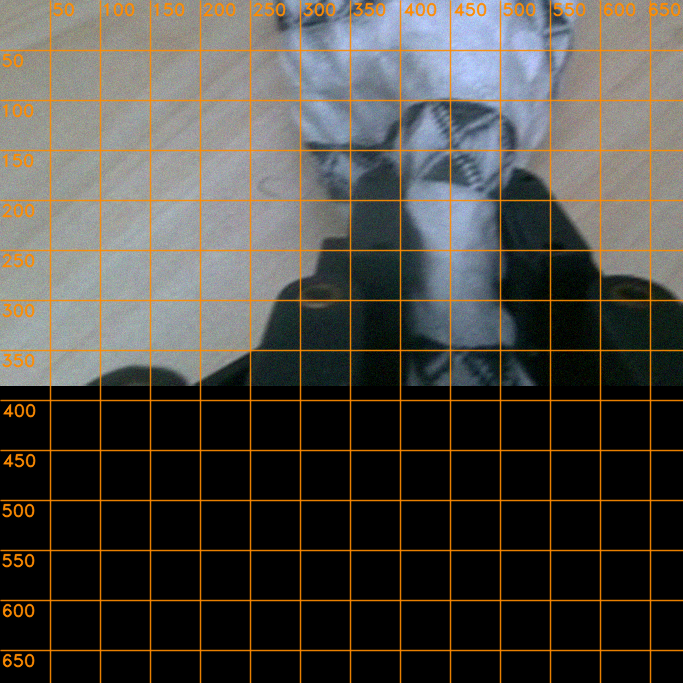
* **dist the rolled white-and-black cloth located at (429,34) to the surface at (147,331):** 9.5 cm
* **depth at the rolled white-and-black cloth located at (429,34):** 8.5 cm
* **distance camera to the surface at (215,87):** 14.8 cm
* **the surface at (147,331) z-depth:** 13.2 cm
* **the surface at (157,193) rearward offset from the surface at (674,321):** 7.8 cm
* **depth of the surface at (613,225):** 14.1 cm
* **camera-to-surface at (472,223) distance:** 8.3 cm
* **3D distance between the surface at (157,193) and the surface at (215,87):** 3.2 cm
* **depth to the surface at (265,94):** 14.8 cm
